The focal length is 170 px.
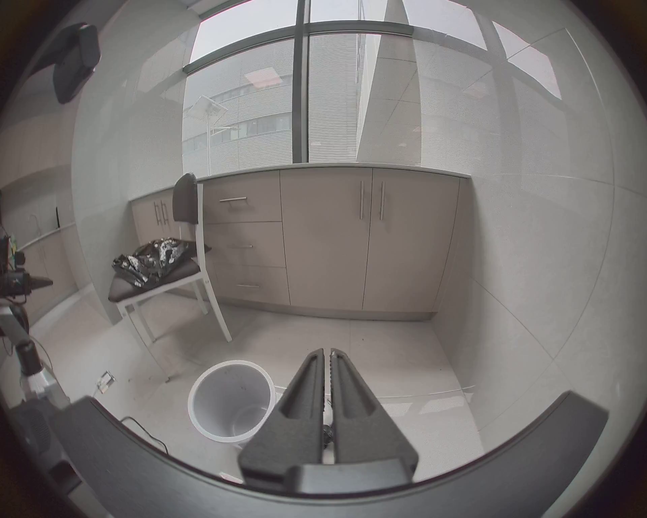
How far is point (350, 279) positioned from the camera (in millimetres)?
805

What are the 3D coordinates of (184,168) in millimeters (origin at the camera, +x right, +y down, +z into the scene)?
(-1273, -819, 1221)

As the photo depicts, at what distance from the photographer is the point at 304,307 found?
961 millimetres

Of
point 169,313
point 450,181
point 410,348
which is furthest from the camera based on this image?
point 169,313

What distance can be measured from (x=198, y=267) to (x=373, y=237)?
73.1cm

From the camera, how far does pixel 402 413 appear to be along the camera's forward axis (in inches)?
18.19

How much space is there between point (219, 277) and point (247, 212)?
438mm

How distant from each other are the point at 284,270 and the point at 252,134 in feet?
3.339

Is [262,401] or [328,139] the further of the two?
[328,139]

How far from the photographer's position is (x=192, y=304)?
104.1cm

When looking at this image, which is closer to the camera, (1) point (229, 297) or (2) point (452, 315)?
(2) point (452, 315)

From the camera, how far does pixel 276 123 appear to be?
98.3cm

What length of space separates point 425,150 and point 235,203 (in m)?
1.177

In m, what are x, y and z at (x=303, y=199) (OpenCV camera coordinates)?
(-0.082, -0.243, 0.698)

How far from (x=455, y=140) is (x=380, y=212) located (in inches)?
21.01

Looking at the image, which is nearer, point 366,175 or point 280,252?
point 366,175

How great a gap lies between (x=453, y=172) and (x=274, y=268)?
89.7cm

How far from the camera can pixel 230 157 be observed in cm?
113.5

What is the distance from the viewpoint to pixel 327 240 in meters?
0.750

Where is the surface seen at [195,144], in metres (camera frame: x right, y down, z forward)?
(-1.106, -0.981, 1.130)

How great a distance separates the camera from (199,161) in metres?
1.184

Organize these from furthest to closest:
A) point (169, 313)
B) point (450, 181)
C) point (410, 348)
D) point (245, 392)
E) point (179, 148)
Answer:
1. point (179, 148)
2. point (169, 313)
3. point (410, 348)
4. point (450, 181)
5. point (245, 392)

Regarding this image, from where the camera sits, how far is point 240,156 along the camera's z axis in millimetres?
1120
